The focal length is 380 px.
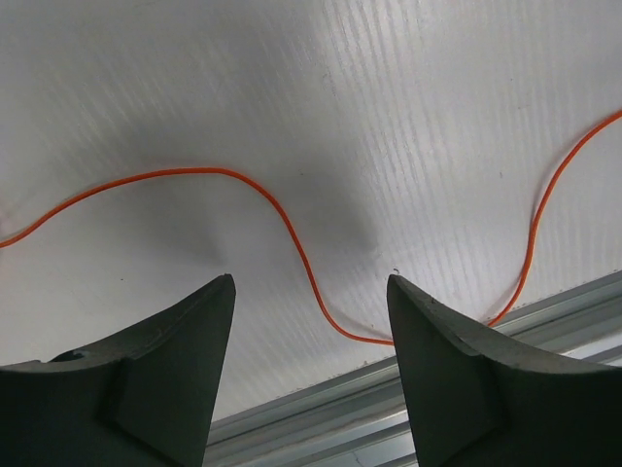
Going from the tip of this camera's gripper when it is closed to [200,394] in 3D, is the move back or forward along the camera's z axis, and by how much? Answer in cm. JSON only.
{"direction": "back", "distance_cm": 4.2}

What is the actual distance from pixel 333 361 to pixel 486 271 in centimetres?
8.3

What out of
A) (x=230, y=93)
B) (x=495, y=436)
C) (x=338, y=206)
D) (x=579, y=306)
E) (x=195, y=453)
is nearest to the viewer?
(x=495, y=436)

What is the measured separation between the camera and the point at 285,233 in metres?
0.152

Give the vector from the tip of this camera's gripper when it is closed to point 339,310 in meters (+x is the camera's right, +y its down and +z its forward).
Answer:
(0.013, 0.015, 0.022)

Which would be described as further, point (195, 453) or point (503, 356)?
point (195, 453)

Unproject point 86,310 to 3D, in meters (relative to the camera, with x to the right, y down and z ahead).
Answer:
(-0.096, 0.030, 0.160)

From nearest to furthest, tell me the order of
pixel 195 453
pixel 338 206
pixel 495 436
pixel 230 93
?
pixel 495 436 < pixel 195 453 < pixel 230 93 < pixel 338 206

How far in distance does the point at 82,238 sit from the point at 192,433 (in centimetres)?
8.9

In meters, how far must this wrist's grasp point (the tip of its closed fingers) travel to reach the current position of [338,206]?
0.032

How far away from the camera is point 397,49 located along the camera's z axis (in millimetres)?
125

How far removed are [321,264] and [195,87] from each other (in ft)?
0.267

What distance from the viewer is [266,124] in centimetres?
13.2

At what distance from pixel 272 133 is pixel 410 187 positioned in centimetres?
5.6

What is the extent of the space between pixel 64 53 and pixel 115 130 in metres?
0.026

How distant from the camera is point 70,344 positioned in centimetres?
16.7

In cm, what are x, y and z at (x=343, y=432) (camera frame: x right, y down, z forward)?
(1.6, 10.6, 20.9)

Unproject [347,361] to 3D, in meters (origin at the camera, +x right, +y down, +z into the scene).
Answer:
(0.017, 0.060, 0.187)

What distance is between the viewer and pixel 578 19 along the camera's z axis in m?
0.126

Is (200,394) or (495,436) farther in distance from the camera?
(200,394)

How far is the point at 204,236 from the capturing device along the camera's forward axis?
0.491 feet

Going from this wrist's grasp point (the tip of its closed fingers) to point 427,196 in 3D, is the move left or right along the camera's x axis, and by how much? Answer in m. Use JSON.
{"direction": "right", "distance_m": 0.046}

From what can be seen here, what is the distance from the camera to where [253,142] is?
13.5cm

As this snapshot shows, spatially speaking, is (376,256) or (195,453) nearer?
(195,453)

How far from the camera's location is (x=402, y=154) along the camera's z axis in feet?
0.465

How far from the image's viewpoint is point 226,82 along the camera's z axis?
12.5cm

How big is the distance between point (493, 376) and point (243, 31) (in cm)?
11.7
